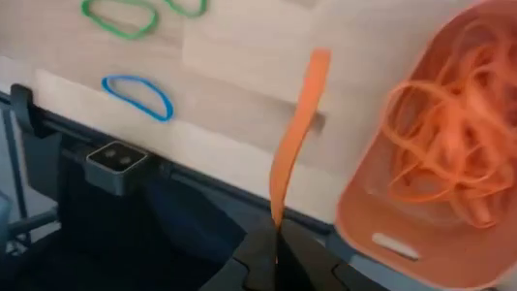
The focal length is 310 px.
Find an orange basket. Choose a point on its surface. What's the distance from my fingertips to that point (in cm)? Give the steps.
Where the fingertips would meet: at (279, 229), depth ≈ 10.9 cm
Orange basket: at (462, 145), depth ≈ 18.0 cm
Forward = object depth - fingertip depth = 18.0 - 10.9 = 7.1 cm
Right of the fingertips ≈ 11.3 cm
Down from the fingertips ≈ -3.6 cm
Straight-line distance = sqrt(forward^2 + right^2 + down^2) = sqrt(7.1^2 + 11.3^2 + (-3.6)^2) = 13.8 cm
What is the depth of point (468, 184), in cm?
19.1
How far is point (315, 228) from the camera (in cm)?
28.5
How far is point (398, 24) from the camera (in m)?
0.20
